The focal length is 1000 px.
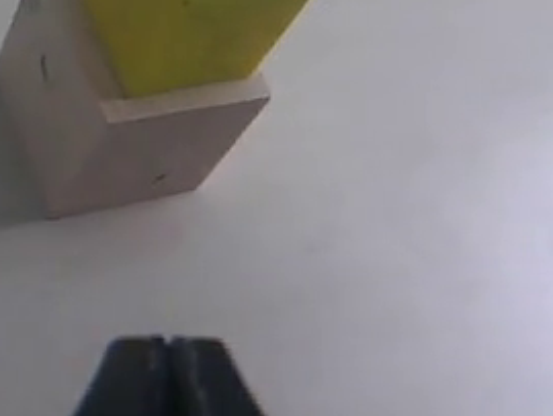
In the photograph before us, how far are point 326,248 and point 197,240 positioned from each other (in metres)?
0.068

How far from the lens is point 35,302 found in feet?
1.342

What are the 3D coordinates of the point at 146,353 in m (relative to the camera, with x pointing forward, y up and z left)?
(0.111, -0.016, 0.014)

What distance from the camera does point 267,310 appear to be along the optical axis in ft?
1.508

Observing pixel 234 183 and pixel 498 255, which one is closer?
pixel 234 183

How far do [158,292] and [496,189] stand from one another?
22.0cm

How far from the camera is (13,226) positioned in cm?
42.1

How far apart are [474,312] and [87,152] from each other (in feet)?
0.735

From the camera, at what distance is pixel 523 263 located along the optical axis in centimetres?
54.9

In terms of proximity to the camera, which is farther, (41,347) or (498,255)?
(498,255)

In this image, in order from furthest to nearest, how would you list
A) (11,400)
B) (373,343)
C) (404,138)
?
(404,138), (373,343), (11,400)

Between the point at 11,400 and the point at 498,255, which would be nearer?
the point at 11,400

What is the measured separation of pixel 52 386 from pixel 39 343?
1.8 centimetres

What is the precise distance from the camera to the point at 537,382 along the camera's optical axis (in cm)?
51.2

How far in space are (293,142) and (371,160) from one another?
45 mm

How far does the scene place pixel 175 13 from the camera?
0.345 metres

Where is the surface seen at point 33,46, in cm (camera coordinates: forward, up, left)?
(41.0, 6.7, 10.1)

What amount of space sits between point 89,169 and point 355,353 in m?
0.154

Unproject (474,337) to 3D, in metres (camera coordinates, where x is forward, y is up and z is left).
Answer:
(0.508, -0.062, -0.094)

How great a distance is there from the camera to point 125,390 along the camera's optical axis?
10.1 centimetres

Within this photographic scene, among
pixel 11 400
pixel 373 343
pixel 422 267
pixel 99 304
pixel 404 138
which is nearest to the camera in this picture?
pixel 11 400

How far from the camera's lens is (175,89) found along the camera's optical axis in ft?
1.290

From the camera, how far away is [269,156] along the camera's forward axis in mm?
506
